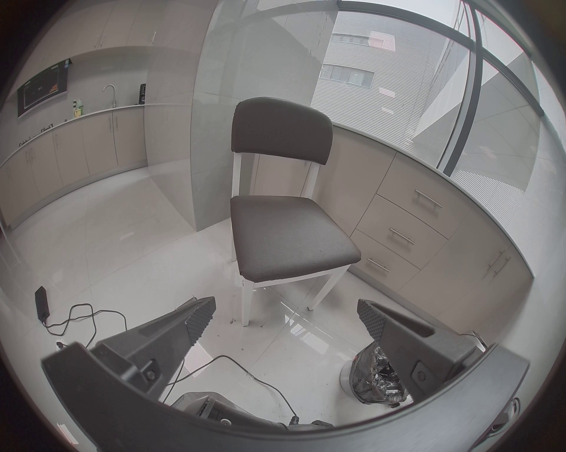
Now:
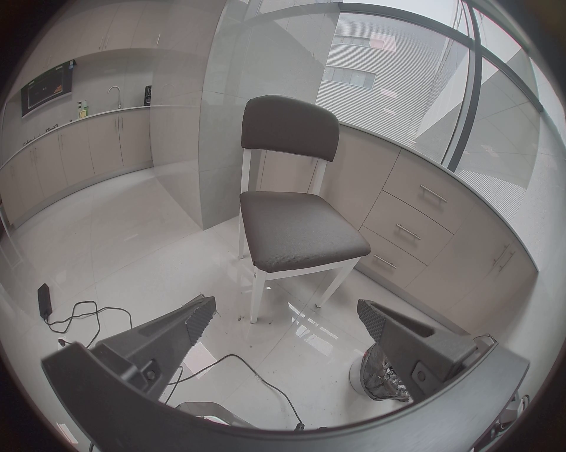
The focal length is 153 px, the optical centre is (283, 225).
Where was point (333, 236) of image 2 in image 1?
[322, 243]
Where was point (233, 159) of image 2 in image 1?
[227, 160]
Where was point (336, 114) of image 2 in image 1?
[331, 114]
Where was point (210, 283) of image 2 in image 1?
[203, 286]
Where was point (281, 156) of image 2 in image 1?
[274, 157]
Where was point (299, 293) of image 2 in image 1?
[291, 296]
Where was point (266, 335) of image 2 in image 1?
[258, 338]
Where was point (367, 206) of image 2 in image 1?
[361, 209]
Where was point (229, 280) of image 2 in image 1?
[221, 283]
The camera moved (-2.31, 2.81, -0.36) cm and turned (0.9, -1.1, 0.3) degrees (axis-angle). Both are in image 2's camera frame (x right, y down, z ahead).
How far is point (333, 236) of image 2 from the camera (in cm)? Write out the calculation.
Same point in image 1: (322, 243)
Lens distortion: small
Without the rotation = (322, 243) rotated by (-0.9, 1.1, -0.3) degrees = (325, 245)
Disparity in y = 245 - 236 = 9 px, too small to triangulate
Estimated depth ≈ 44.0 cm
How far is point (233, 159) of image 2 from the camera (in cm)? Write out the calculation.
Same point in image 1: (227, 160)
Lens distortion: too large to triangulate
Estimated depth ≈ 85.2 cm
